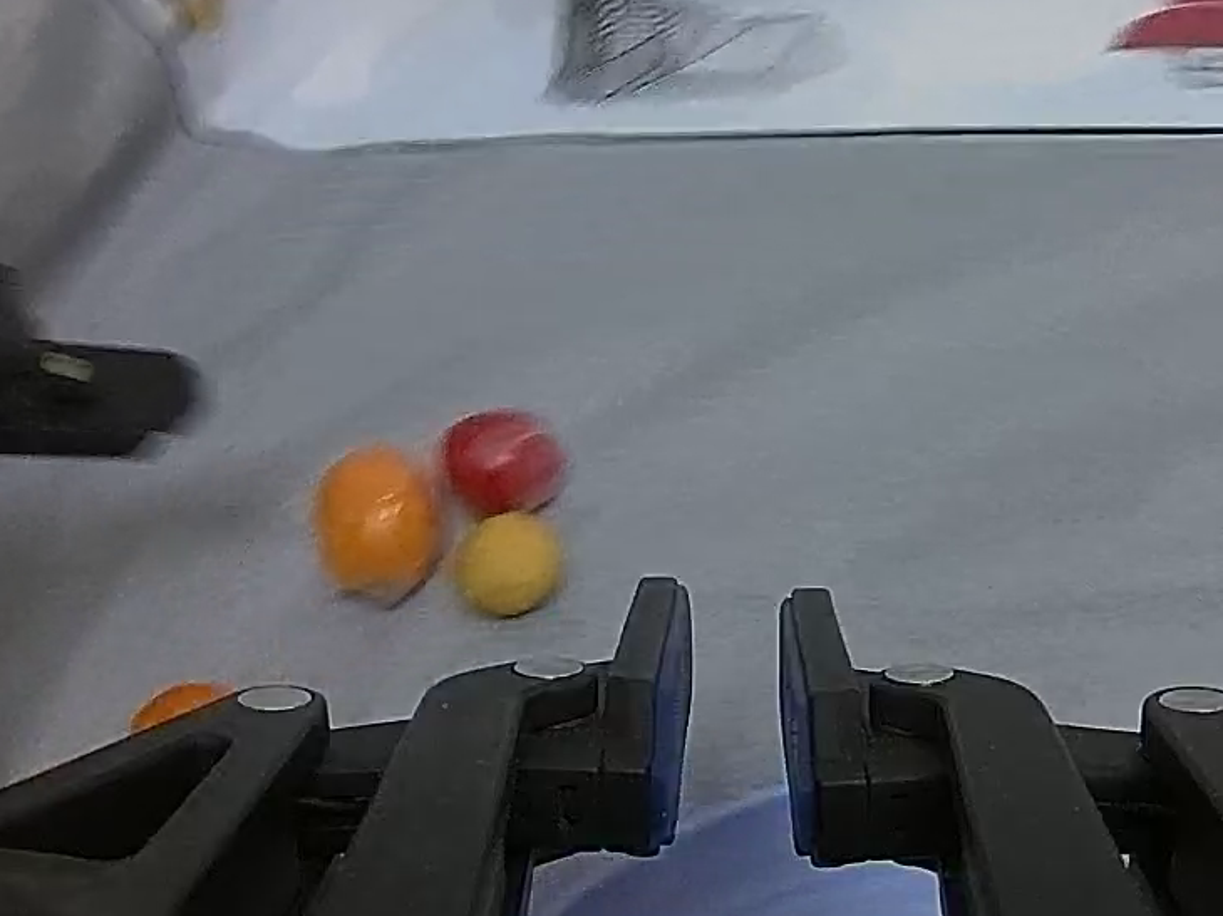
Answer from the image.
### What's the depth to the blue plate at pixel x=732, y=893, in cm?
23.4

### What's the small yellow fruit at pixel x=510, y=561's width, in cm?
3.0

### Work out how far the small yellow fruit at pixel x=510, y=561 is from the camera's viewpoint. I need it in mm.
312

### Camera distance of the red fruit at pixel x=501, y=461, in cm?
33.3

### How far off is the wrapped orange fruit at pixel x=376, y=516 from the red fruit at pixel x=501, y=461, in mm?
38

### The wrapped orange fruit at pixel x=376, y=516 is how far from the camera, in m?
0.317

